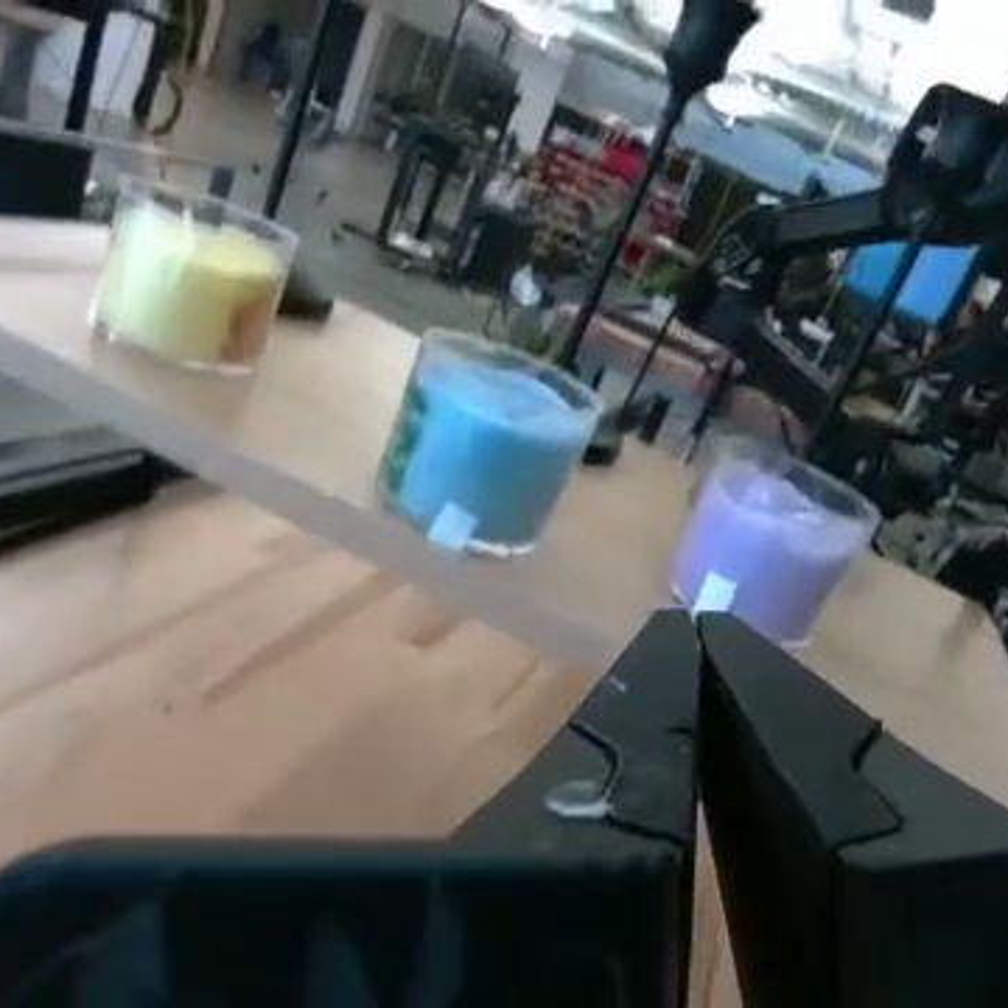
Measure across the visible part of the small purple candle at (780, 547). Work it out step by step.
Physical span ~ 4.8 cm
Endpoints: (691, 512), (845, 573)
Span in pixels = sqrt((845 - 691)**2 + (573 - 512)**2) = 166 px
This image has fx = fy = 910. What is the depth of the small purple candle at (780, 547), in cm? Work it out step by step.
Distance from the camera = focal length * physical span / span in pixels = 910 * 4.8 / 166 = 26.3 cm
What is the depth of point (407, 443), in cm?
23.7
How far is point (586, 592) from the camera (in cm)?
25.1
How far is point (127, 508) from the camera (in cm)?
46.5
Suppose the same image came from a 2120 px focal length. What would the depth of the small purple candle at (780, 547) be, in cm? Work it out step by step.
Distance from the camera = focal length * physical span / span in pixels = 2120 * 4.8 / 166 = 61.3 cm
